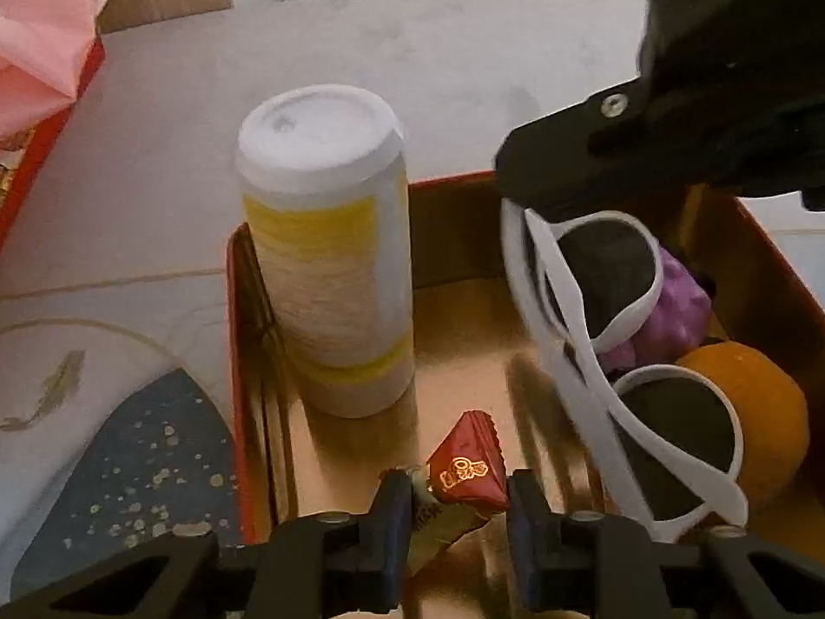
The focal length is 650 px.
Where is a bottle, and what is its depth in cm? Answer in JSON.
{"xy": [326, 248], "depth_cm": 16.0}
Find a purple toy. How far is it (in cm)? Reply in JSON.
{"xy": [683, 291], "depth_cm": 20.9}
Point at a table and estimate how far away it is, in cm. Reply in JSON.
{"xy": [465, 56], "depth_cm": 40.8}
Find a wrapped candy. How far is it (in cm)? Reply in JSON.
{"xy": [461, 474], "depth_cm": 14.8}
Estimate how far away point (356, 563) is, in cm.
9.3
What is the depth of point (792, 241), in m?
0.303
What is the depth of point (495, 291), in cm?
26.8
